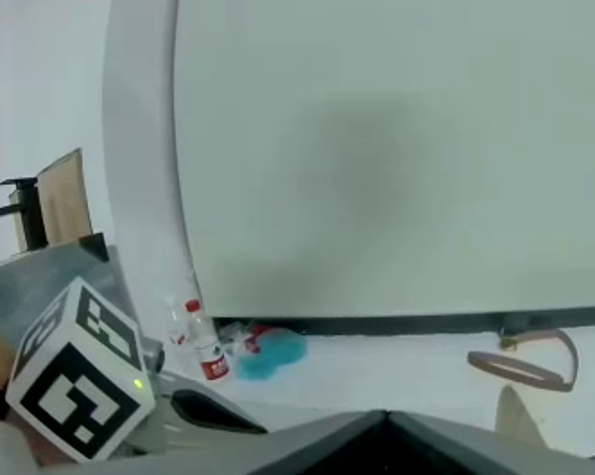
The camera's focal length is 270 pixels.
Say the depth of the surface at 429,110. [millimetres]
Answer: It's 522 mm away.
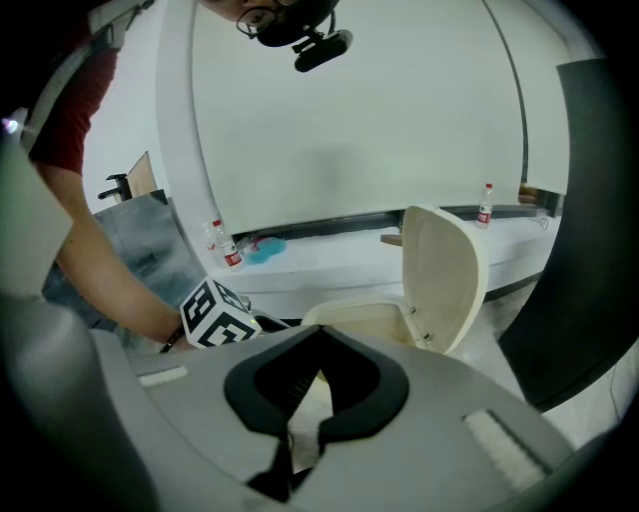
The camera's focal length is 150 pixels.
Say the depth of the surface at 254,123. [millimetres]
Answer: It's 470 mm away.
